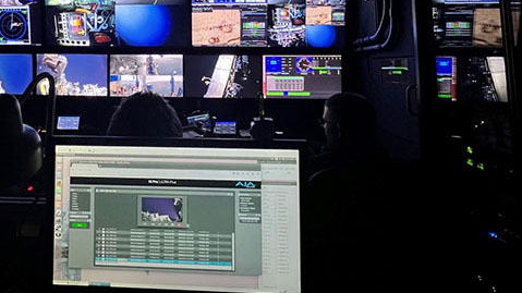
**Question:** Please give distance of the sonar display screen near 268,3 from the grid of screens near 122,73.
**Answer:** 108 cm

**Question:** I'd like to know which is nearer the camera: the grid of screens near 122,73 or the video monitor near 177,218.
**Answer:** the video monitor

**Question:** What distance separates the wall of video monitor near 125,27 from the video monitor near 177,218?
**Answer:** 232 cm

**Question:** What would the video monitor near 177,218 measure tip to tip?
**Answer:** 54 cm

